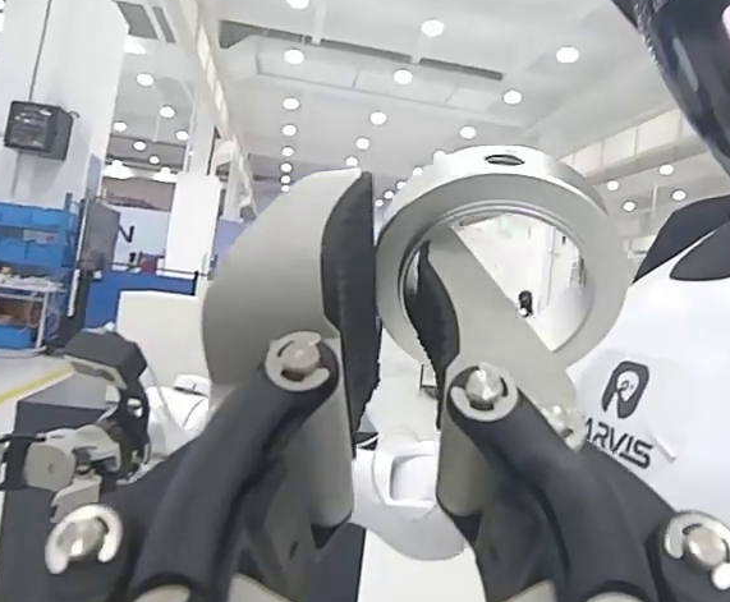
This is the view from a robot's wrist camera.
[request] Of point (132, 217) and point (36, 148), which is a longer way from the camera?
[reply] point (132, 217)
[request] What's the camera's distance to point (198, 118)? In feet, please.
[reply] 29.2
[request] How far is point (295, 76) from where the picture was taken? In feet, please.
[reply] 29.9
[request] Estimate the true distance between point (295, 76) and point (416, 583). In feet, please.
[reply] 26.3
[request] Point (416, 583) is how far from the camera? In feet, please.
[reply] 8.8
